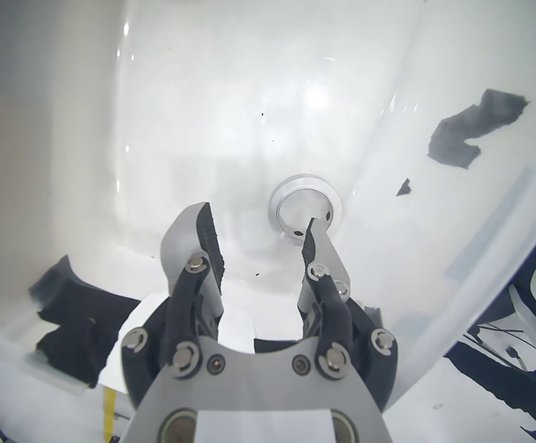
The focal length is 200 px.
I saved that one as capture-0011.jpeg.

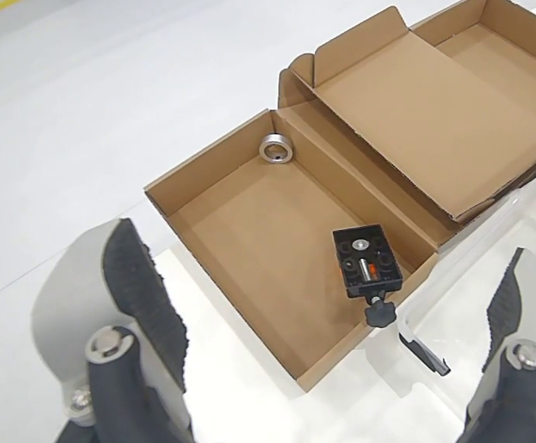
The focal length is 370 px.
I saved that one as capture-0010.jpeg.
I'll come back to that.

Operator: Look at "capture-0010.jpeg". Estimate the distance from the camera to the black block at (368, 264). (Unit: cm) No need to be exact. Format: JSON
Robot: {"result_cm": 40}
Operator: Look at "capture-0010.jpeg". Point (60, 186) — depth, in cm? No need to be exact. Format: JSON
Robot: {"result_cm": 144}
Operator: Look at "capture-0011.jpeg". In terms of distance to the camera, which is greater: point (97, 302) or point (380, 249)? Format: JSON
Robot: {"result": "point (380, 249)"}
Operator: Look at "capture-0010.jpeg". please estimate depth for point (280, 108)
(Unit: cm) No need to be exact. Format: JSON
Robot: {"result_cm": 55}
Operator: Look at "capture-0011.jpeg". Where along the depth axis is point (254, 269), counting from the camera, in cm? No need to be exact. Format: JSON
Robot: {"result_cm": 17}
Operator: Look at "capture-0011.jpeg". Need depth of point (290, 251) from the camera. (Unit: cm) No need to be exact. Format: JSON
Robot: {"result_cm": 17}
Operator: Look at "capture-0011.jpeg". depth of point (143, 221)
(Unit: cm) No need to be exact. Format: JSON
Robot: {"result_cm": 16}
